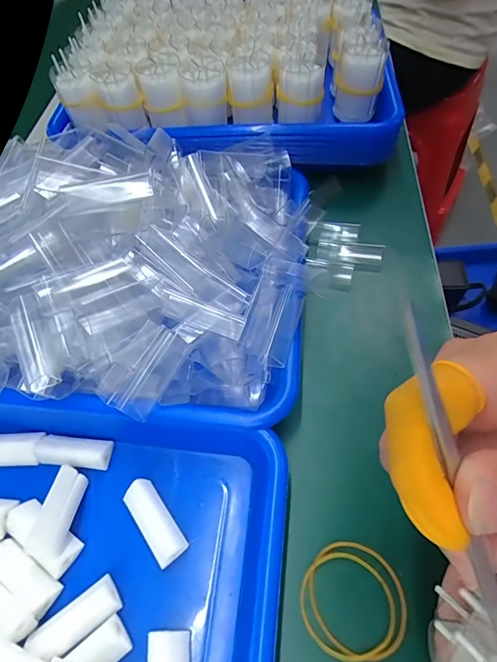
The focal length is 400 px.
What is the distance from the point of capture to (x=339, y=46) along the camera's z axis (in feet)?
1.216

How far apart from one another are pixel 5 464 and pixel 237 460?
0.151 m

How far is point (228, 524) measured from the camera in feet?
0.773

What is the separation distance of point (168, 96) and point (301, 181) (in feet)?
0.481

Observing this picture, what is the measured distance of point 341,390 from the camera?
0.927 ft

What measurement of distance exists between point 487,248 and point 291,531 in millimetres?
588

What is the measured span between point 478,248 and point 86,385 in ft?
2.064

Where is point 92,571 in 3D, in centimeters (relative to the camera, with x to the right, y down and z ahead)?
(-8.8, 13.5, 22.8)

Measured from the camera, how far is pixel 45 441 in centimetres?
25.5

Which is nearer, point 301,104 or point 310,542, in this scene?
point 310,542

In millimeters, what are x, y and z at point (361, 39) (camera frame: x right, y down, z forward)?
(101, -261, 346)

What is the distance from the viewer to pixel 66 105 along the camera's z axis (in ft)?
1.199

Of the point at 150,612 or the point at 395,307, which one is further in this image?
the point at 395,307

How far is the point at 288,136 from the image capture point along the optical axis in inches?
13.70

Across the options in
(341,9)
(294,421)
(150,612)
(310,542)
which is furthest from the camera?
(341,9)

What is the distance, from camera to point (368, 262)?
1.092 ft

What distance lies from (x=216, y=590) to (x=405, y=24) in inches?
45.34

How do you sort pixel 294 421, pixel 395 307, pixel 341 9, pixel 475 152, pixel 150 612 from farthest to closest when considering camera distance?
pixel 475 152 → pixel 341 9 → pixel 395 307 → pixel 294 421 → pixel 150 612

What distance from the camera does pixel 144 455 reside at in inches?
10.24

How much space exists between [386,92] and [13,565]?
462mm

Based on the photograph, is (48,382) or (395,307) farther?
(395,307)

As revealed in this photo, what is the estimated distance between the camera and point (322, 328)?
0.307 m

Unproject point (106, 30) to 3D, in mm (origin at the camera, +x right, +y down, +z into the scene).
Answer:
(-145, -307, 390)
